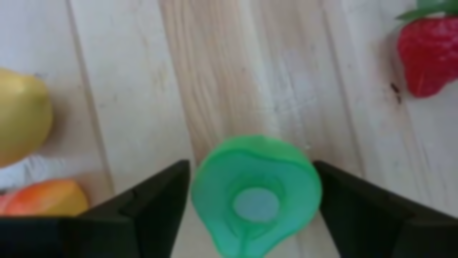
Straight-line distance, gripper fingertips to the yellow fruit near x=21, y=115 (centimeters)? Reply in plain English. The yellow fruit near x=21, y=115 is 9.8cm away.
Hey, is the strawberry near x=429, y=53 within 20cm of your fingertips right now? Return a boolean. True
